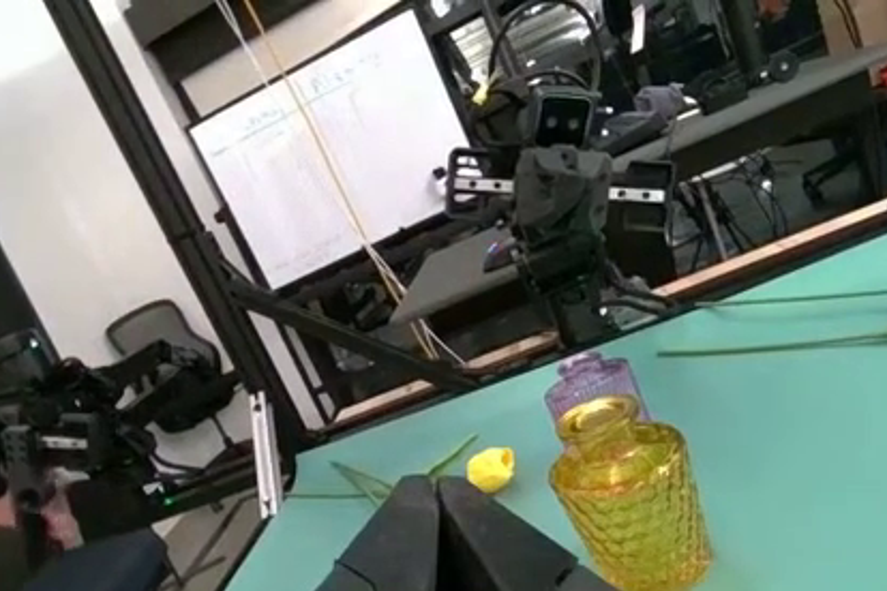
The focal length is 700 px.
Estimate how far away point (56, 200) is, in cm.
342.7
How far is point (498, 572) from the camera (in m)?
0.073
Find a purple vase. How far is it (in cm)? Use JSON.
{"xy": [596, 375], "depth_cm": 50.7}
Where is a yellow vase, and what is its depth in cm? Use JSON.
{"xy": [620, 470], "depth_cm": 36.5}
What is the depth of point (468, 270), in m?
1.298
